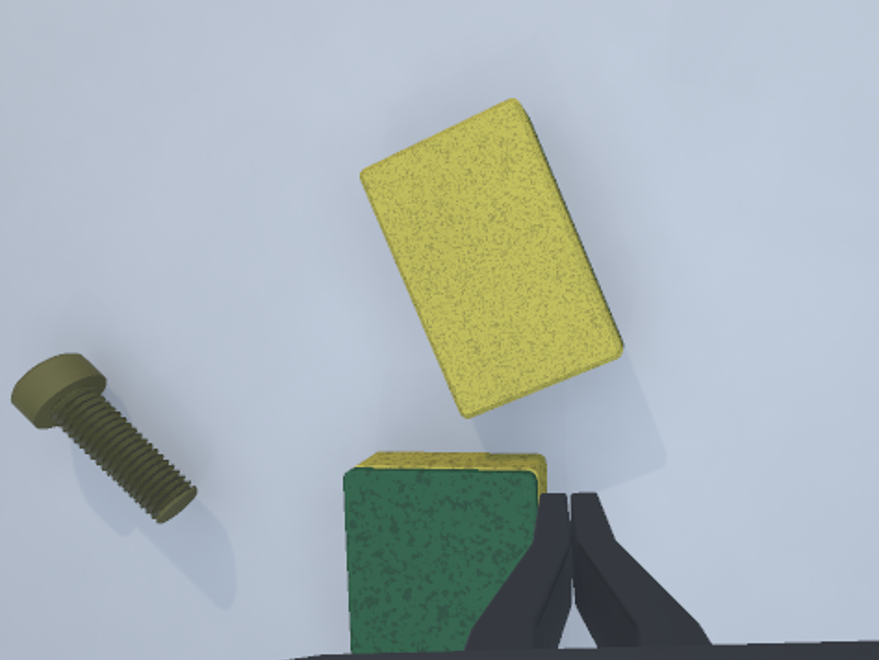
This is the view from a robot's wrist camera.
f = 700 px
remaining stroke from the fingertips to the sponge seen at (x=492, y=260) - 10.7 centimeters
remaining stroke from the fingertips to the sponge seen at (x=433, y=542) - 7.9 centimeters
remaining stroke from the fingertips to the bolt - 11.9 centimeters
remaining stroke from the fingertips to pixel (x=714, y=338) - 11.1 centimeters
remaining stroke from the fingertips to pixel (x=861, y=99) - 12.4 centimeters
